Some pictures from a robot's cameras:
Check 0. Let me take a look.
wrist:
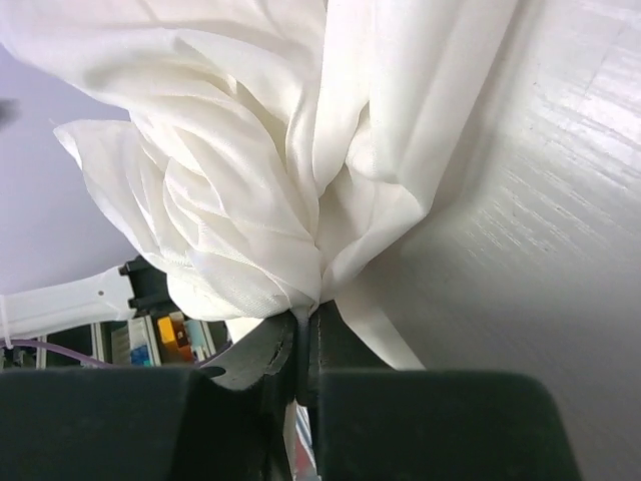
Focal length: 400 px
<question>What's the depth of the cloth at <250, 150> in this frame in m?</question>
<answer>0.101 metres</answer>
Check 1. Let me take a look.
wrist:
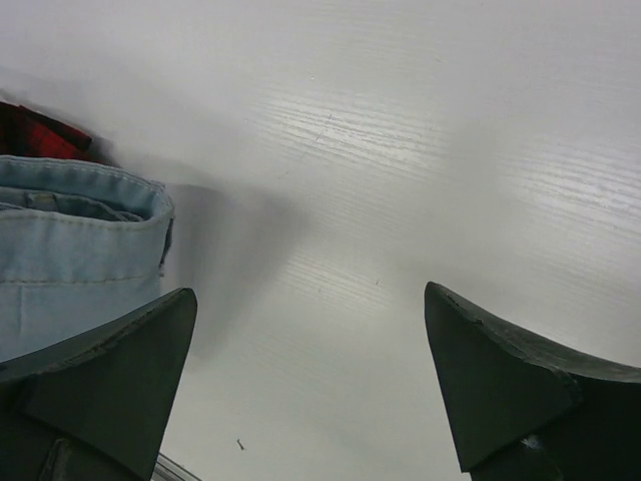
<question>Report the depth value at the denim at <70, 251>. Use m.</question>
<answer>0.233 metres</answer>
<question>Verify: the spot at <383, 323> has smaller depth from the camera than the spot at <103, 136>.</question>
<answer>yes</answer>
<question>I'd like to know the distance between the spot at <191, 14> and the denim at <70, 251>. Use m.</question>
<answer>0.232 metres</answer>
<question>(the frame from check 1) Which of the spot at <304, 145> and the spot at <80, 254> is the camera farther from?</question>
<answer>the spot at <304, 145></answer>
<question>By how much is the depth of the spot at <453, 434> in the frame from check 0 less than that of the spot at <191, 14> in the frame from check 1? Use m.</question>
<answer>0.310 metres</answer>
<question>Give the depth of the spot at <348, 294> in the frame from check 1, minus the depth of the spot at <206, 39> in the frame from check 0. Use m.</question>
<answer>0.227 metres</answer>
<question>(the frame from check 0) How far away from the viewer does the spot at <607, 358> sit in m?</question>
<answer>0.065 metres</answer>
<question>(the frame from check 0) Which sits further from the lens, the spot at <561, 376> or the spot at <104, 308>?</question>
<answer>the spot at <104, 308></answer>
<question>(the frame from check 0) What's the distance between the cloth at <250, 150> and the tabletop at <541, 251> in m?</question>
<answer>0.070 metres</answer>
